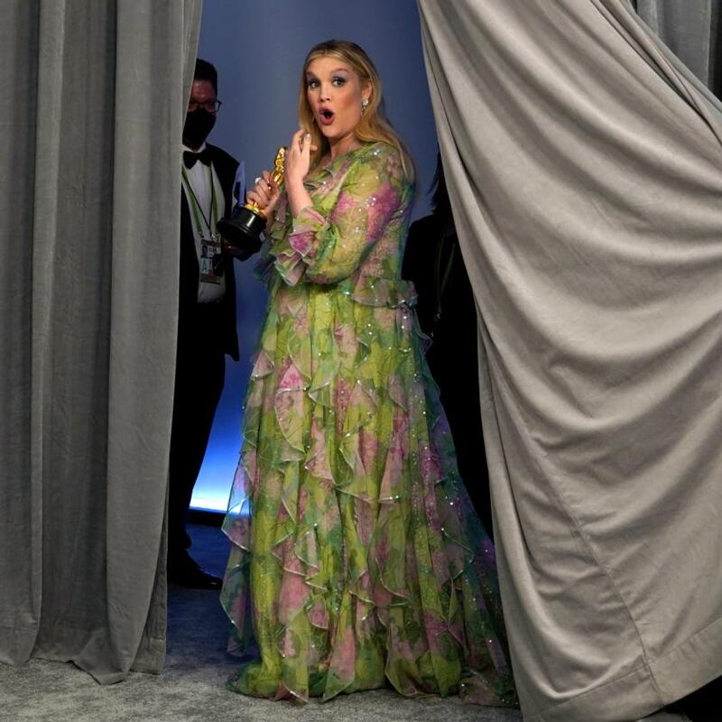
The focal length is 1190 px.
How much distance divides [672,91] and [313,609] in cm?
145

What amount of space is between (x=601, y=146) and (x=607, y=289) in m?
0.30

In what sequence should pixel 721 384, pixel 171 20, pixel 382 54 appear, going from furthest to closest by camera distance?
pixel 382 54 → pixel 171 20 → pixel 721 384

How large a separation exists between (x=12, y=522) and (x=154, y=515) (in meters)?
0.42

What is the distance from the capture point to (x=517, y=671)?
8.36 ft

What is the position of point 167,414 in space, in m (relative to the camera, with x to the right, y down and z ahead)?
(-0.48, 0.13, 2.96)

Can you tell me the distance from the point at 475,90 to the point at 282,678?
1455 millimetres

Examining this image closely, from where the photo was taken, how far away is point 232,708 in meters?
2.78

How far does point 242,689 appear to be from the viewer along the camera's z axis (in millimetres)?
2904

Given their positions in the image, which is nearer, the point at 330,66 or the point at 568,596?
the point at 568,596

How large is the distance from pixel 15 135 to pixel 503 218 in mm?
1345

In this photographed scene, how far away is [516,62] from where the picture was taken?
2.53m

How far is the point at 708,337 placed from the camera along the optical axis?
2.43 metres

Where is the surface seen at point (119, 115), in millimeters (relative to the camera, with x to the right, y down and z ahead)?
(-603, -612, 2963)

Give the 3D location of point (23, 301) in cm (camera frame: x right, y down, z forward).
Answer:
(-88, -15, 310)

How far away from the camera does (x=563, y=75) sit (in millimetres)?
2533

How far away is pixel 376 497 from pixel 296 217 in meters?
0.72

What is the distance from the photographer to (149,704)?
9.15ft

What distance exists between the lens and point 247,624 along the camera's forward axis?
3.05 metres

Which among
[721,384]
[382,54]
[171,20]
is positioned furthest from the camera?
[382,54]

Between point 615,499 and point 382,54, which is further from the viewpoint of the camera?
point 382,54

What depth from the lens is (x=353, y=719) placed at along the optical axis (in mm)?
2721
